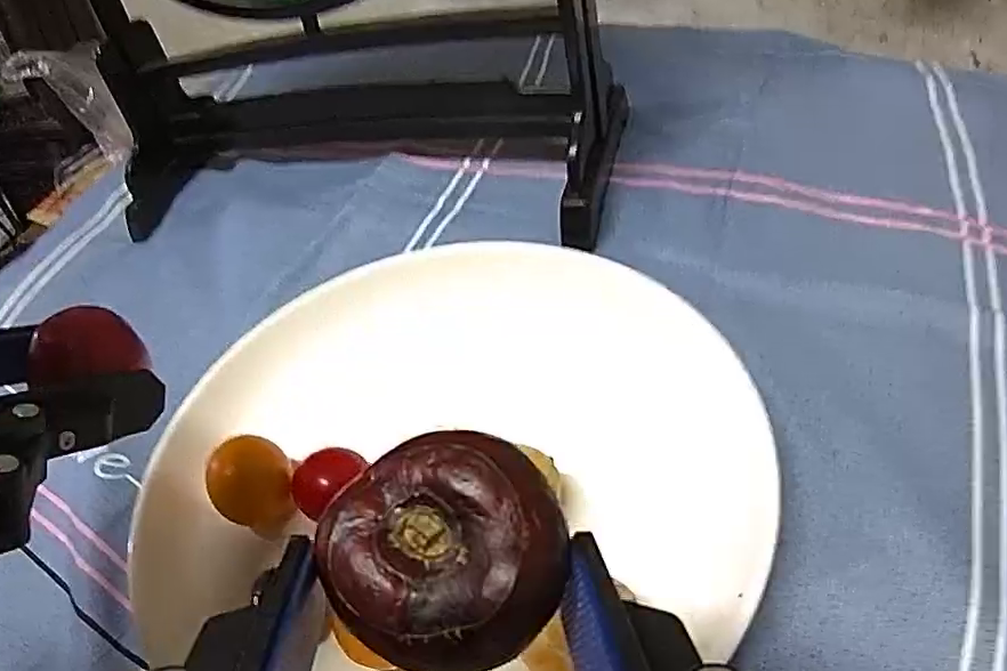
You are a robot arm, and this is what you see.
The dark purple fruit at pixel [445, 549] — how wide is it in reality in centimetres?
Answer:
4.1
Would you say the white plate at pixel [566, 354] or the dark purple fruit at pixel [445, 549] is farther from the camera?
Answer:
white plate
